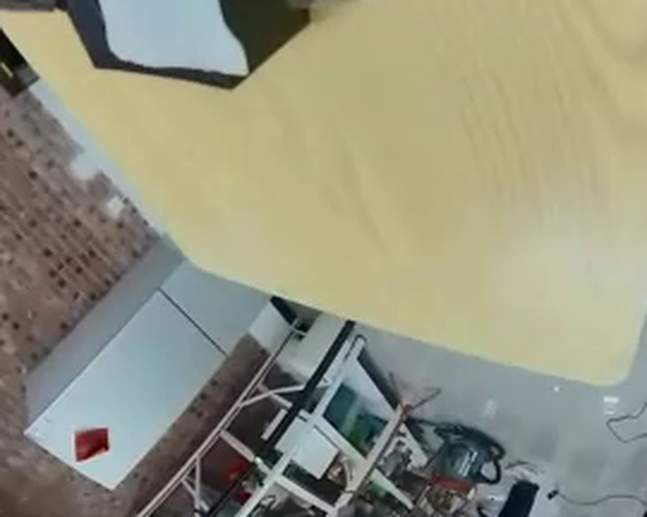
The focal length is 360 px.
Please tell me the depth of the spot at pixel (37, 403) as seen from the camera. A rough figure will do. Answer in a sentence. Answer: The distance from the camera to the spot at pixel (37, 403) is 1.2 metres.
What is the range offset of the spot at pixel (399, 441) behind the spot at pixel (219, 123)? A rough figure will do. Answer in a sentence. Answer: From the camera, the spot at pixel (399, 441) is more distant than the spot at pixel (219, 123) by 3.0 metres.
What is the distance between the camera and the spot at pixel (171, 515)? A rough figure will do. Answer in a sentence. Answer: Measured from the camera, the spot at pixel (171, 515) is 2.3 metres away.
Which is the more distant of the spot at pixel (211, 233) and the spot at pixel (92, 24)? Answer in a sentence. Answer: Comparing how far the spot at pixel (211, 233) and the spot at pixel (92, 24) are from the camera, the farther is the spot at pixel (211, 233).
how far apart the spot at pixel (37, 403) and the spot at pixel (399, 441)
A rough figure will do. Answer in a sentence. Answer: The spot at pixel (37, 403) and the spot at pixel (399, 441) are 3.0 metres apart.
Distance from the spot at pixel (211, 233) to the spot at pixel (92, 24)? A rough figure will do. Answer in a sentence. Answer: As the crow flies, the spot at pixel (92, 24) to the spot at pixel (211, 233) is 0.4 metres.
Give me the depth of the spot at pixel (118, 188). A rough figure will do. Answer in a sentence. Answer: The distance between the lens and the spot at pixel (118, 188) is 1.8 metres.
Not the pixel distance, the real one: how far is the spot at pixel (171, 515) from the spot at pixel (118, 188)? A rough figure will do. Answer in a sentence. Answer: Between the spot at pixel (171, 515) and the spot at pixel (118, 188), the distance is 2.4 metres.
